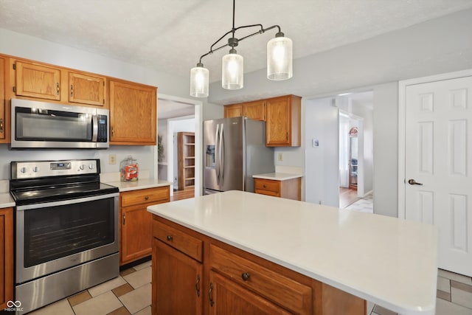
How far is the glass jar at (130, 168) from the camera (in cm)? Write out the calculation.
Opposite edges: (129, 155), (129, 181)
Real size ≈ 32.3 cm
Apparent size = 181 − 155 = 26 px
Focal length ≈ 240 px
Distance from the camera = focal length × real size ÷ apparent size = 240 × 32.3 ÷ 26 = 298.2 cm
